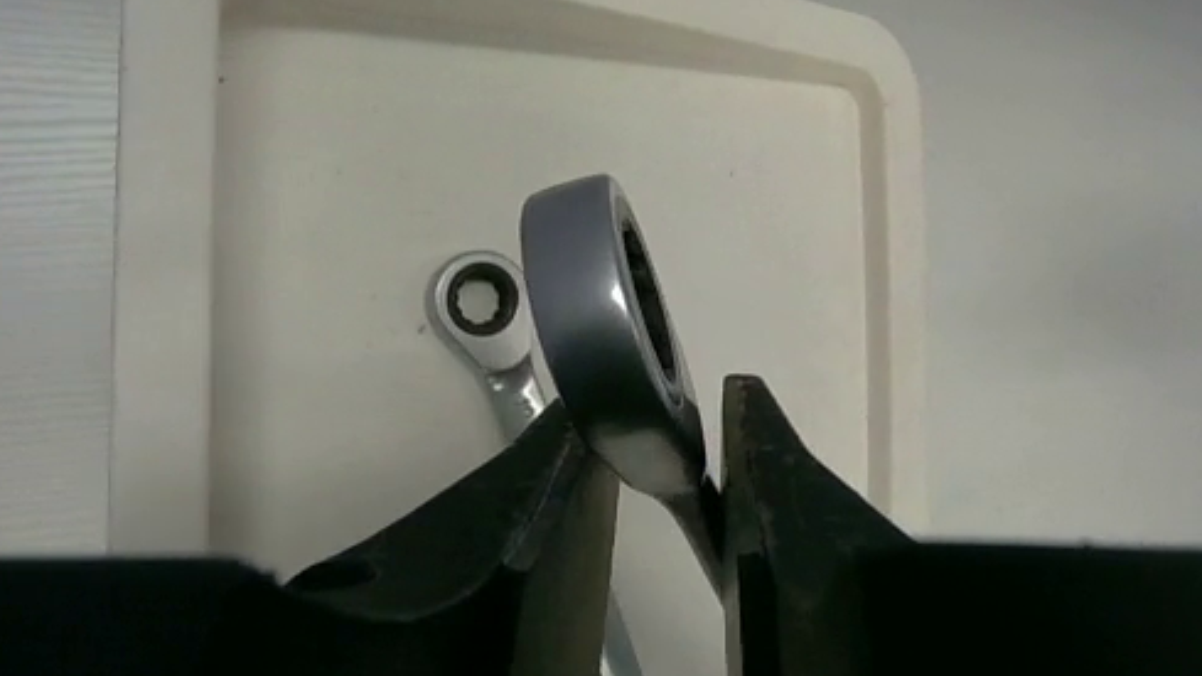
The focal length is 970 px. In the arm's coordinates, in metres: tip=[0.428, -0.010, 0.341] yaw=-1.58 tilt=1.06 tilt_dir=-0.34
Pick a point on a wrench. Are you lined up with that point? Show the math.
Wrench: at (620, 333)
Going straight down, the gripper lands at: (498, 386)
Offset right in the picture ≈ -0.026 m, after correcting for the viewing angle (in raw pixels, the point is right of the landing spot)
Offset up in the picture ≈ 0.008 m
Picture right, in the arm's axes = (cos(yaw), sin(yaw)) = (cos(-1.58), sin(-1.58)) = (-0.009, -1.000)
Picture up, in the arm's axes = (-sin(yaw), cos(yaw)) = (1.000, -0.009)
Move = offset right * picture right + offset up * picture up = -0.026 * (-0.009, -1.000) + 0.008 * (1.000, -0.009) = (0.008, 0.026) m
Goal = tip + move = (0.428, -0.010) + (0.008, 0.026) = (0.436, 0.016) m
Length of the move = sqrt(0.008^2 + 0.026^2) = 0.027 m
Lined up (within 0.02 m)? 0.027 >= 0.02, so no
